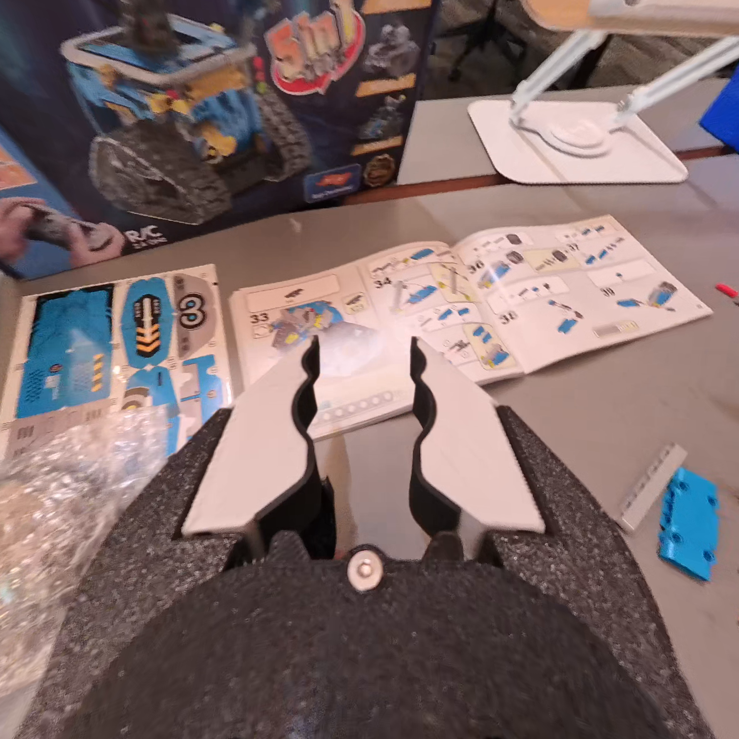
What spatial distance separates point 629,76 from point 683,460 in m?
2.970

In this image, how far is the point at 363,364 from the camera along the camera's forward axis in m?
0.209

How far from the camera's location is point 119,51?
15.4 cm

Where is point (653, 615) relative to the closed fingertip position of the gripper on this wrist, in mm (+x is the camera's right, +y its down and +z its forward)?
(46, 54, -102)

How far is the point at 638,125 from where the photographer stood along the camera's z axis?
15.38 inches

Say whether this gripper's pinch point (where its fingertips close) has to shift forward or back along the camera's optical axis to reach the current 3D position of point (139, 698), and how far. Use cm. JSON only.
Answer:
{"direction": "back", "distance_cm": 11.4}

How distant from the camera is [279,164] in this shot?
0.785ft

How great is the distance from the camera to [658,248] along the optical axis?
0.955ft

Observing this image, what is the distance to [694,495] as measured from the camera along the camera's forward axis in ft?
0.598

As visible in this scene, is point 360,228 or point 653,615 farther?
point 360,228

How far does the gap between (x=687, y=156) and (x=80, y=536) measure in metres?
0.648

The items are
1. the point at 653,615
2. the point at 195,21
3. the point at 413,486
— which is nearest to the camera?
the point at 653,615

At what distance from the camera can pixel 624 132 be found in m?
0.379

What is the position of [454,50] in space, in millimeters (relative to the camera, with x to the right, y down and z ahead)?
(554, -2083, 2023)

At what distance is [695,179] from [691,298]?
0.202 m

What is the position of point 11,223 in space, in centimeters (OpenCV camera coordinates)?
(-22.4, -9.1, 19.4)

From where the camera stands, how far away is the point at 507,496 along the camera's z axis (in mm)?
68

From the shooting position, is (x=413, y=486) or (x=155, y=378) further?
(x=155, y=378)

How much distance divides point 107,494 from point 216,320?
126mm

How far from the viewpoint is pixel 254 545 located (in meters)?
0.064

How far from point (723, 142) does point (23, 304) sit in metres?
0.749

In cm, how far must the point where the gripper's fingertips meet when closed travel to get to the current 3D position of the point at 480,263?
15.4

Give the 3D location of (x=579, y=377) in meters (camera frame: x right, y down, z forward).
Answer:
(0.151, 0.006, 0.223)

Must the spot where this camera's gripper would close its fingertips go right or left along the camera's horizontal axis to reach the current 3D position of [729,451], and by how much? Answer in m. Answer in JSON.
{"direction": "right", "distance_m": 0.237}

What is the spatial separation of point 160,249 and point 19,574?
22.4cm

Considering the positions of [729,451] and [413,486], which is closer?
[413,486]

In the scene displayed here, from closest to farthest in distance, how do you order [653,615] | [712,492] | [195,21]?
[653,615], [195,21], [712,492]
